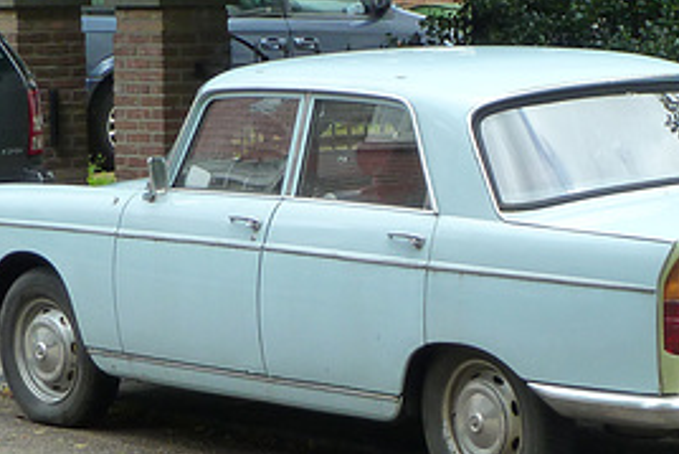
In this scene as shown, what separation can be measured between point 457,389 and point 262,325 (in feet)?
2.99

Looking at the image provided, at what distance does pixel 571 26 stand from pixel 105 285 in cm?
358

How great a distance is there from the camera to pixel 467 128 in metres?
7.54

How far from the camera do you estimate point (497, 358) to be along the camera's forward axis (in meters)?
7.22

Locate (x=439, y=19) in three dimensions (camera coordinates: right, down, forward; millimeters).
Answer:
(576, -1194, 12271)

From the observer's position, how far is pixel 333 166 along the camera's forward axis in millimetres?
8059

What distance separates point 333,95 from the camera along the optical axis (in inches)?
319

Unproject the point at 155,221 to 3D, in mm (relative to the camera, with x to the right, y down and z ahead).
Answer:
(-732, -20, 8572)

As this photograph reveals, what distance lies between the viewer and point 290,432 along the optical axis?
9151 mm

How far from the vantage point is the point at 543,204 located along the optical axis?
745 cm

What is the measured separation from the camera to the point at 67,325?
921 centimetres

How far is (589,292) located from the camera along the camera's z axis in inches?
272

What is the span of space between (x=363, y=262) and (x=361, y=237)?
0.10 m

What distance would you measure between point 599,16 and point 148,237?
11.9ft

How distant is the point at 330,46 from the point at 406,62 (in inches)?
418

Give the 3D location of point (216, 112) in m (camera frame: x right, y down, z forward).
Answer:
(-0.49, -0.46, 8.64)

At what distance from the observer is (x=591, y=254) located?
22.6ft

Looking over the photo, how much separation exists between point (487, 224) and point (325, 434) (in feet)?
6.64
